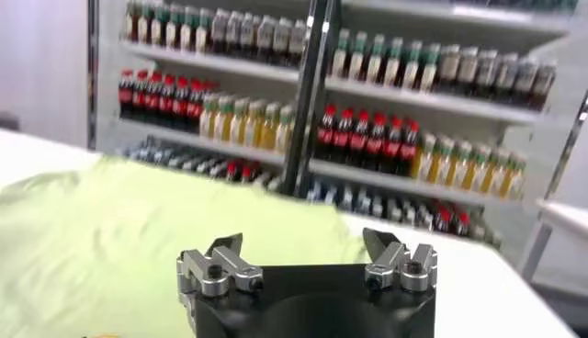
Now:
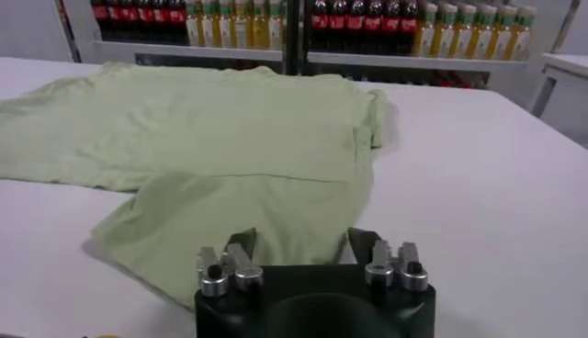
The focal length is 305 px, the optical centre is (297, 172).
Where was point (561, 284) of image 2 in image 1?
out of view
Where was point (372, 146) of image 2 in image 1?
hidden
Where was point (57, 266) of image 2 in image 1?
out of view
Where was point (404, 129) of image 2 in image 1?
hidden
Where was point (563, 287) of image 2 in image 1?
out of view
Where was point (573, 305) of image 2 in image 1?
out of view
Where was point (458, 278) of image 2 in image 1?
out of view
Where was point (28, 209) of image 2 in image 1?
out of view
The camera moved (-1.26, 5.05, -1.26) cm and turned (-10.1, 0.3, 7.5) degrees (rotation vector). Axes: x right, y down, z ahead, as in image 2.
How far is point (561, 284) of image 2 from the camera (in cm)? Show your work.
Match in image 1: out of view, so can't triangulate
Estimated depth ≈ 21.8 cm
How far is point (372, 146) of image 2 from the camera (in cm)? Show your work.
Match in image 1: hidden, so can't triangulate
Estimated depth ≈ 39.1 cm
